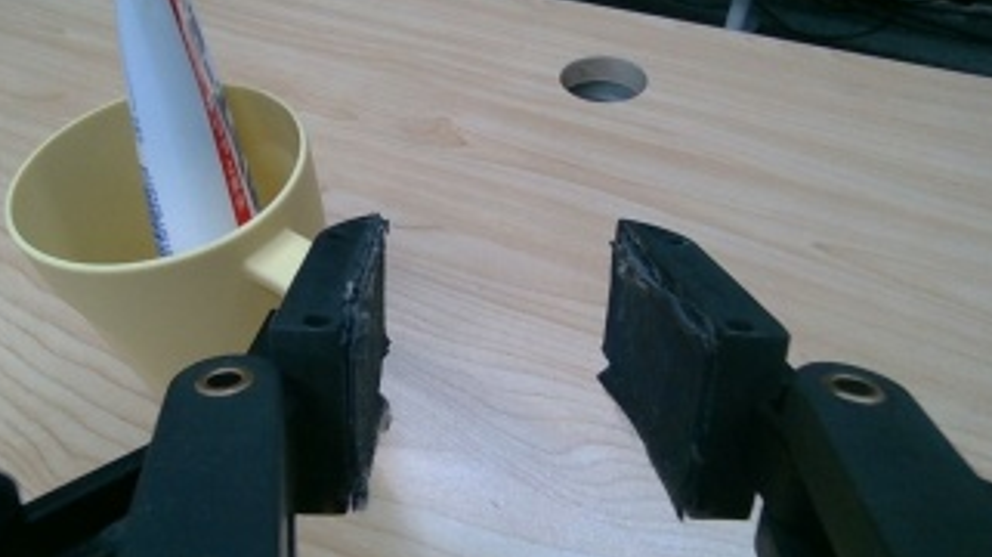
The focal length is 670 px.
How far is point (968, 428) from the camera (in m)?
0.226
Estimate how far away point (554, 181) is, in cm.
32.8
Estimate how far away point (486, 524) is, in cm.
21.6
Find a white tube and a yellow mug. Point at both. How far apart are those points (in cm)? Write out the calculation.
White tube: pixel (193, 159), depth ~ 18.6 cm
Yellow mug: pixel (177, 307), depth ~ 17.7 cm
Difference across the image ~ 4.0 cm
Depth difference = 18.6 - 17.7 = 0.9 cm
Distance = sqrt(difference across the image**2 + depth difference**2) = sqrt(4.0**2 + 0.9**2) = 4.1 cm
